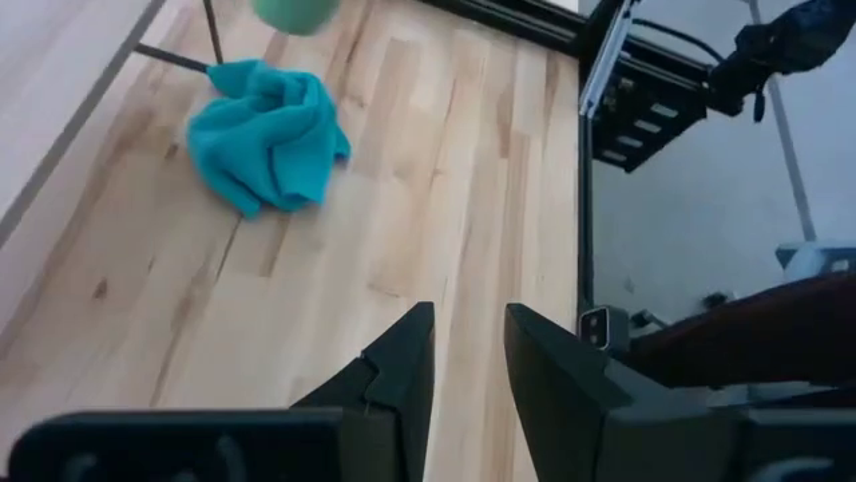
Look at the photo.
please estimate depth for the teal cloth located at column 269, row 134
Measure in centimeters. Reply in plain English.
The teal cloth sits 39.9 centimetres from the camera.

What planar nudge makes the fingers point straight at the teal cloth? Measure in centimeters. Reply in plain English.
To line the gripper up with the teal cloth, it should move 16.1 centimetres left and 1.5 centimetres up.

